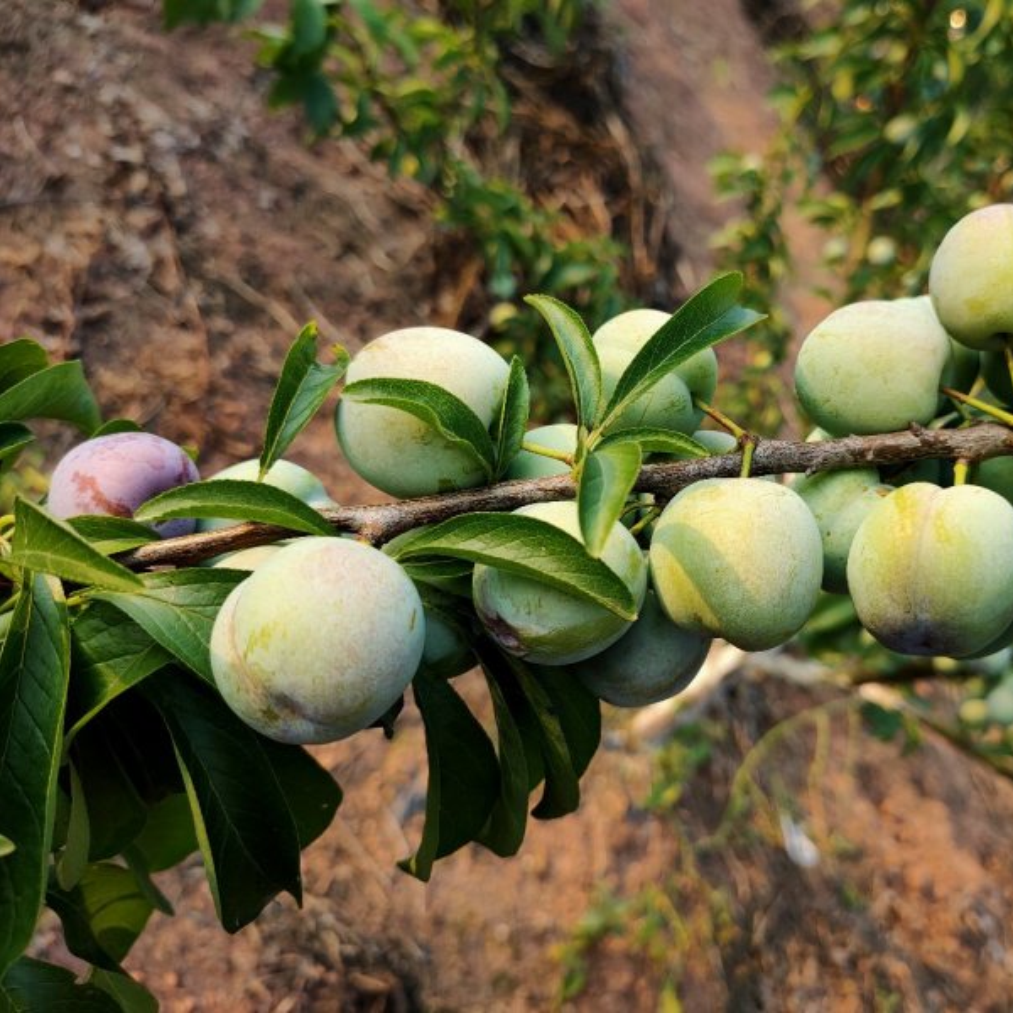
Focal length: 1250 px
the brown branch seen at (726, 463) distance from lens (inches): 11.2
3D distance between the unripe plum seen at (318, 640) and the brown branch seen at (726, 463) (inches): 3.9
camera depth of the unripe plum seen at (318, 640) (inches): 9.5
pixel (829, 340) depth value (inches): 11.9
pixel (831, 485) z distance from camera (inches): 11.6
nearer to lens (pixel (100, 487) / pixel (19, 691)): pixel (19, 691)
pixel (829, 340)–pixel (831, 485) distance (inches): 1.4
